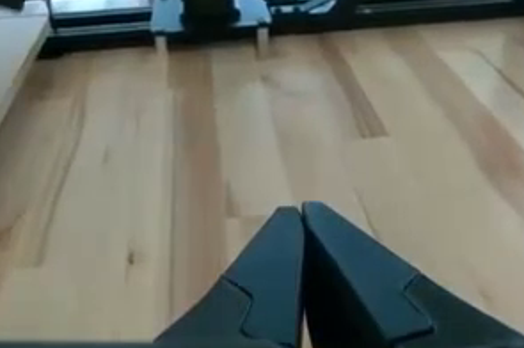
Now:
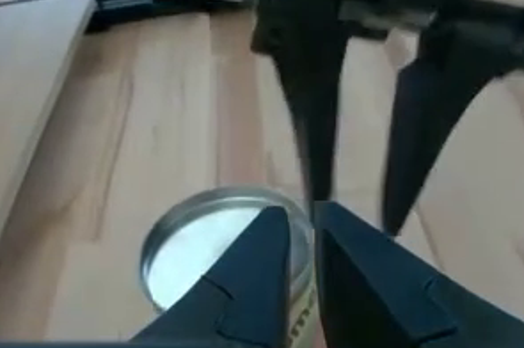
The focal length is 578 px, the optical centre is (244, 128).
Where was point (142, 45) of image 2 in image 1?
[97, 73]
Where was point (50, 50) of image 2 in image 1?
[0, 68]
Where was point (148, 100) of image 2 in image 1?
[101, 127]
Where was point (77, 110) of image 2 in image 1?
[23, 133]
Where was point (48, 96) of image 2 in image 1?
out of view
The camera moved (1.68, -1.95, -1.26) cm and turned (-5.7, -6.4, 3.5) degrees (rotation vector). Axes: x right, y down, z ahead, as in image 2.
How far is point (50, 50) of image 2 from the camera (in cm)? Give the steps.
In image 1: (0, 68)
Lens distortion: small
With the camera's turn undone = (0, 68) rotated by (5.7, 6.4, -3.5) degrees = (65, 25)
Disparity in y = 25 - 50 = -25 px
Pixels from centre = 25 - 128 = -103 px
Depth = (focal length × move down - pixels from centre × move ahead) / disparity = (578 × (-1.95) - (-103) × (-1.26)) / (-25) = (-1127.1 - 129.78) / (-25) = -1256.88 / (-25) = 50.3 cm
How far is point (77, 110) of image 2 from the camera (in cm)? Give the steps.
In image 1: (23, 133)
Lens distortion: small
With the camera's turn undone = (23, 133) rotated by (5.7, 6.4, -3.5) degrees = (93, 87)
Disparity in y = 87 - 110 = -23 px
Pixels from centre = 87 - 128 = -41 px
Depth = (focal length × move down - pixels from centre × move ahead) / disparity = (578 × (-1.95) - (-41) × (-1.26)) / (-23) = (-1127.1 - 51.66) / (-23) = -1178.76 / (-23) = 51.3 cm
